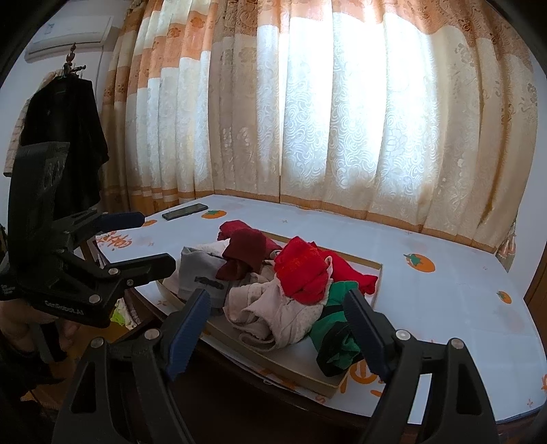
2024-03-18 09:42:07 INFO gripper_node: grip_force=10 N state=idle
Camera-to-pixel (398, 173) range? [centimetres] Roughly is fine. 55 cm.
What distance is pixel (308, 210) from the camera at? [centimetres] Roughly is fine. 70 cm.
Is the dark phone at (184, 211) at a shallower depth than pixel (211, 257)? Yes or no? No.
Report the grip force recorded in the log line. The recorded grip force is 10 N.
Depth reading at pixel (118, 168)? [centimetres] Roughly is fine. 124 cm.
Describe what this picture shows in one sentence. A black gripper is held over a table where a shallow open box holds crumpled red, beige, grey and green cloths, with long curtains behind it.
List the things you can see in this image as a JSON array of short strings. ["table with a light covering", "shallow open box", "crumpled red cloth", "crumpled beige cloth", "crumpled grey cloth", "crumpled dark green cloth", "flat dark object", "curtains", "air conditioner", "black gripper"]
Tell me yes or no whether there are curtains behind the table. Yes, there are curtains.
